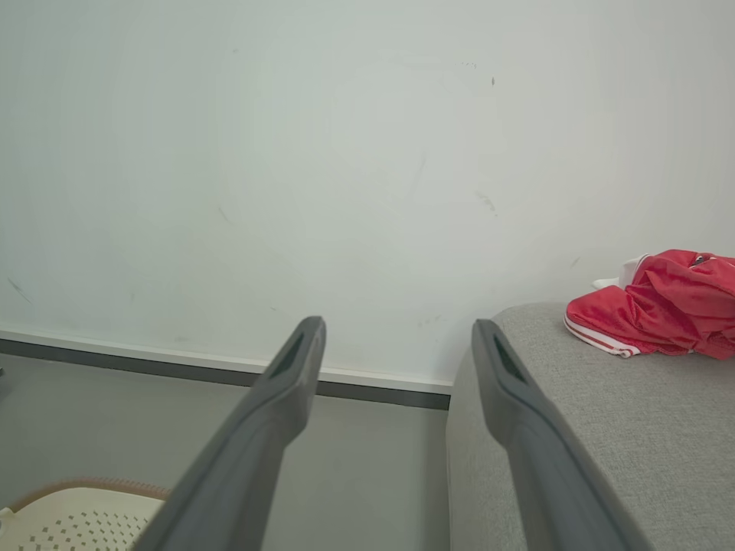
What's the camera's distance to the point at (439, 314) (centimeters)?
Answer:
66.5 centimeters, roughly.
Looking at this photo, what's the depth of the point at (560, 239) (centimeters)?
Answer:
Around 57.2 centimeters.
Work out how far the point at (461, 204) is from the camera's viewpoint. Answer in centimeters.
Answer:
57.9 centimeters, roughly.
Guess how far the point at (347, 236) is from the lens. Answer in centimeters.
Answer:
I'd estimate 63.1 centimeters.
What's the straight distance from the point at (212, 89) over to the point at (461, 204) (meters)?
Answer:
About 0.401 meters.
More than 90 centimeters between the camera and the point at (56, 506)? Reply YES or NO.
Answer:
NO
